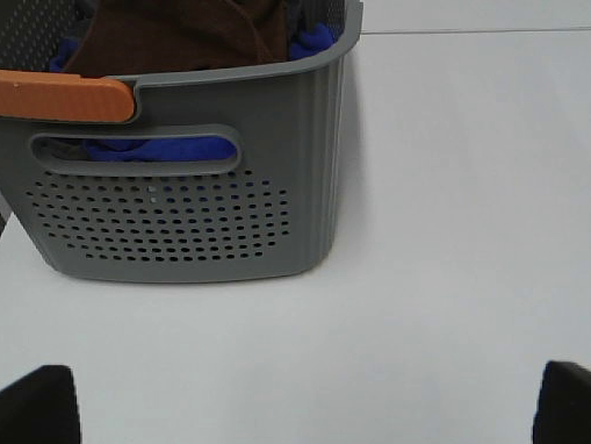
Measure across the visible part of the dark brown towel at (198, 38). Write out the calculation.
True span ~ 18.2 cm
Edge pixels: (84, 38), (287, 38)
Apparent span = 287 - 84 = 203 px
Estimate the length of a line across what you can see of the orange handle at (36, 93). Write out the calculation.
True span ~ 2.5 cm
Edge pixels: (34, 118), (38, 72)
Apparent span = sqrt((38 - 34)**2 + (118 - 72)**2) = 46 px
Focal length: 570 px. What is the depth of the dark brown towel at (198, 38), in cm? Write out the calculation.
Distance from the camera = focal length * true span / apparent span = 570 * 18.2 / 203 = 51.1 cm
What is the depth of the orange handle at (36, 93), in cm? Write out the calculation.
Distance from the camera = focal length * true span / apparent span = 570 * 2.5 / 46 = 31.0 cm
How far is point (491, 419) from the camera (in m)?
0.369
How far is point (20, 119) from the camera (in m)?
0.314
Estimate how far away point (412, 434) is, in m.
0.364
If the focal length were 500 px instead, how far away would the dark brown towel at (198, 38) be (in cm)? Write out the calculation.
Distance from the camera = focal length * true span / apparent span = 500 * 18.2 / 203 = 44.8 cm
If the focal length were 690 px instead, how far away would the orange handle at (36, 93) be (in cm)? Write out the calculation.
Distance from the camera = focal length * true span / apparent span = 690 * 2.5 / 46 = 37.5 cm
